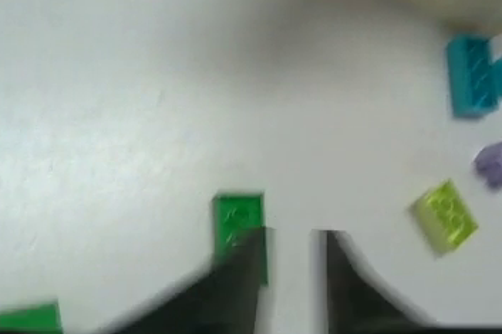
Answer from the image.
Prompt: To push the lilac brick @ x=501, y=162 away from the dark green square plastic brick @ x=36, y=321, which side of the lilac brick @ x=501, y=162 does my hand go on, right or left, from the camera's view?
Response: left

Prompt: To bring the lilac brick @ x=501, y=162 into the middle of the view after focusing on the dark green square plastic brick @ x=36, y=321, should I tell the operator to pan right or left?
Response: right

Prompt: With fake shallow focus locked on the nearest part of the scene, which of the dark green square plastic brick @ x=36, y=321 or the lilac brick @ x=501, y=162 would look softer?
Response: the lilac brick

Prompt: In 'the lilac brick @ x=501, y=162 is ___ the camera than the dark green square plastic brick @ x=36, y=321', which phrase, farther from or closer to, would make the sentence right?
Response: farther from

